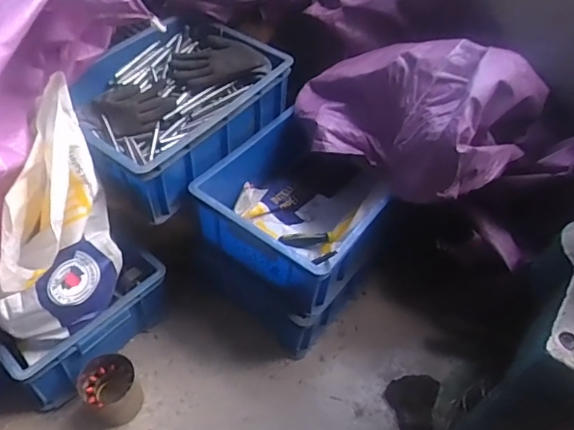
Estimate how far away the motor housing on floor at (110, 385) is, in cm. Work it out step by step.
Edge pixels: (95, 358), (127, 422)
Physical span ~ 12.8 cm
Span in pixels = sqrt((127 - 95)**2 + (422 - 358)**2) = 72 px
Focal length ~ 500 px
Distance from the camera = focal length * physical span / span in pixels = 500 * 12.8 / 72 = 88.9 cm
